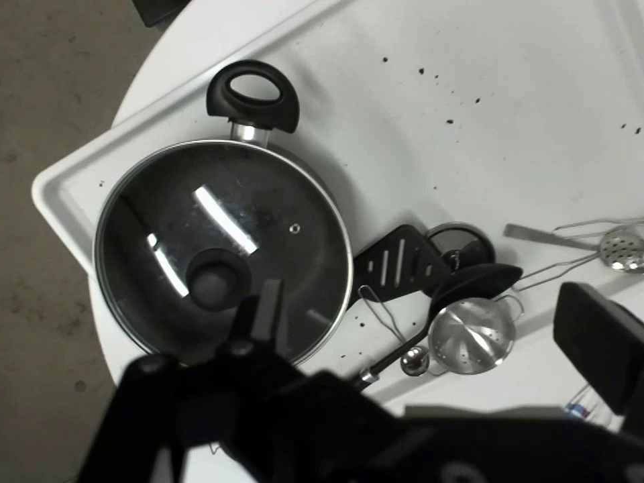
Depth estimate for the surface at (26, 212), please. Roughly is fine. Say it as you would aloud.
One hundred thirty-four centimetres.
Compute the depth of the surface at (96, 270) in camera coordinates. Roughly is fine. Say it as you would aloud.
Forty-eight centimetres.
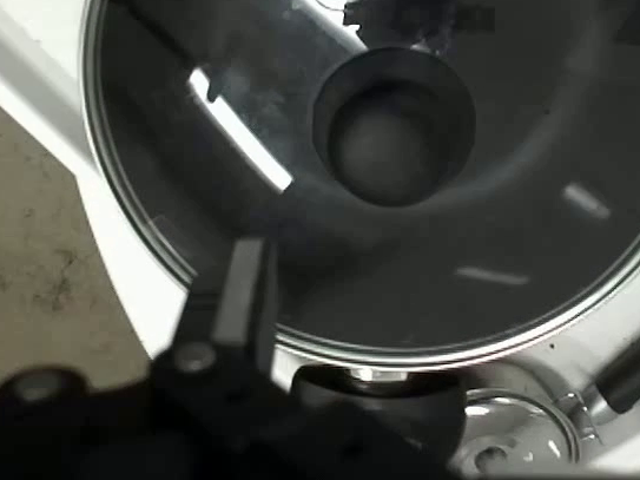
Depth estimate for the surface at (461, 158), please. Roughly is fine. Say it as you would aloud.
Thirty centimetres.
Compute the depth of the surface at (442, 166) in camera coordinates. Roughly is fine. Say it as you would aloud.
Twenty-nine centimetres.
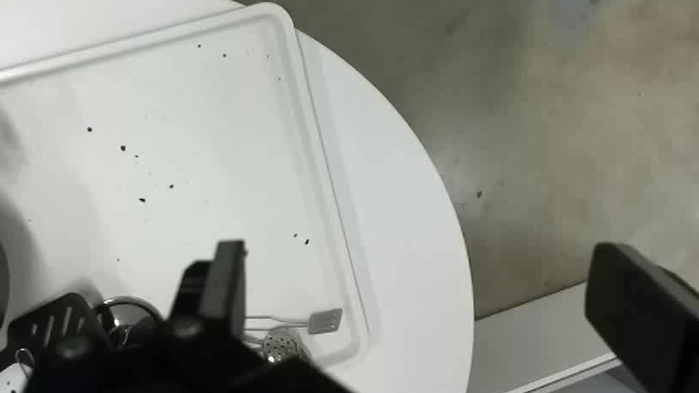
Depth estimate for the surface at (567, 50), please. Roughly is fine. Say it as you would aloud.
One hundred sixty-five centimetres.
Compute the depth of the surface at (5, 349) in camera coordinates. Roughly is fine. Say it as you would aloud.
Sixty-three centimetres.
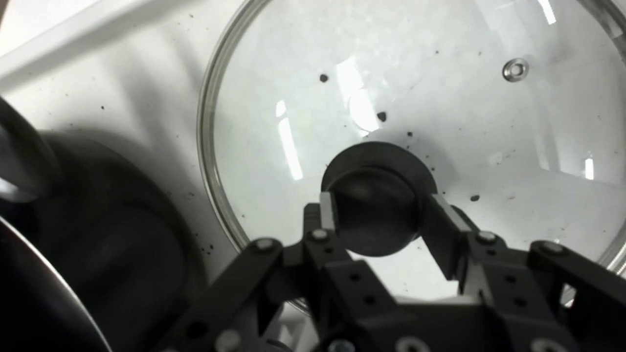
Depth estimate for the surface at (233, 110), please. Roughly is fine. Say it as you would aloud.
Twenty-four centimetres.
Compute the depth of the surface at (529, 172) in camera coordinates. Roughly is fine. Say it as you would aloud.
Eighteen centimetres.
